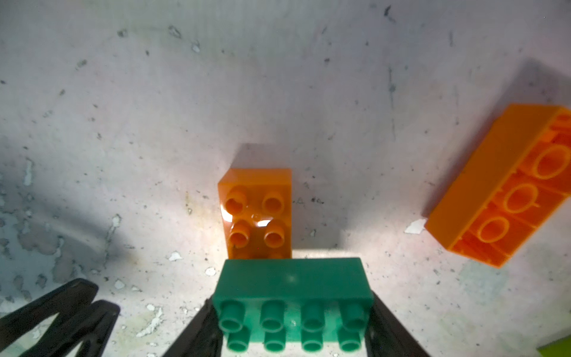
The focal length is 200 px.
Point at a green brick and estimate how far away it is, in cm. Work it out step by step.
Location: (266, 291)
Opposite edges: (214, 306), (371, 304)
Apparent size = √((371 − 214)² + (306 − 304)²) = 157 px
Physical size ≈ 5.9 cm
Distance from the camera = focal length × physical size / apparent size = 200 × 5.9 / 157 = 7.5 cm
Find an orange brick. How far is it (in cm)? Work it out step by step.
Location: (254, 191)
Opposite edges: (222, 213), (291, 213)
Apparent size = 291 − 222 = 69 px
Physical size ≈ 3.0 cm
Distance from the camera = focal length × physical size / apparent size = 200 × 3.0 / 69 = 8.7 cm
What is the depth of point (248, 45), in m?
0.09
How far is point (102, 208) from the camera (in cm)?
11.5
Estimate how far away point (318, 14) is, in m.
0.08
